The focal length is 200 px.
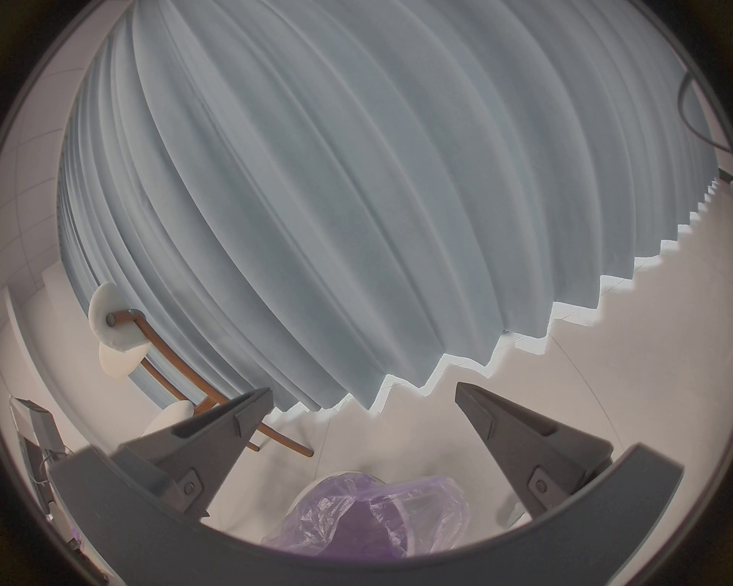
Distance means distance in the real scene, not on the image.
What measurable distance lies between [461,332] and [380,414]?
14.15 inches

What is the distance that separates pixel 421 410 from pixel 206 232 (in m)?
0.785

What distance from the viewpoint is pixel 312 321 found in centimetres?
49.3

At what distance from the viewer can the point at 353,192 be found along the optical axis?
39.7 centimetres

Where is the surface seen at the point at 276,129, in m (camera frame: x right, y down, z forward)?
(-0.177, -0.325, 0.298)

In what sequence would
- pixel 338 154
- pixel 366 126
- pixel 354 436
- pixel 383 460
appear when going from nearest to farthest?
1. pixel 366 126
2. pixel 338 154
3. pixel 383 460
4. pixel 354 436

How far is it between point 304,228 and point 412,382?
518 millimetres

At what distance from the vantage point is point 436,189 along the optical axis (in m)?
0.317

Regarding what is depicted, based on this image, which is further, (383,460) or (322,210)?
(383,460)

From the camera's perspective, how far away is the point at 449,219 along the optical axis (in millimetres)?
334

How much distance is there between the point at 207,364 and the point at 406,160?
1.012 m

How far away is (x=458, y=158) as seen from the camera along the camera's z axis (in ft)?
0.987

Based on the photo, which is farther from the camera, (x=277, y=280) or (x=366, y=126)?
(x=277, y=280)

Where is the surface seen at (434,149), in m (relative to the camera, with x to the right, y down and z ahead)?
(0.130, -0.276, 0.312)

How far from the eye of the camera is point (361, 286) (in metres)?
0.411

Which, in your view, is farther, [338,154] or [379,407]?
[379,407]

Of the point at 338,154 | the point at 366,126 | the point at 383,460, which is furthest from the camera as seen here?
the point at 383,460

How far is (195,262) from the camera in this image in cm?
43.2

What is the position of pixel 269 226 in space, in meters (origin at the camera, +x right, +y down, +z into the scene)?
(-0.239, -0.167, 0.443)

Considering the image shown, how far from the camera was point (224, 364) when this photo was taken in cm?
65.5

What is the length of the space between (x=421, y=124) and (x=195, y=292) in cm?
68.9

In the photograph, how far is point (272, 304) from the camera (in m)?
0.434

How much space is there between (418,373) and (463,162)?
0.530m
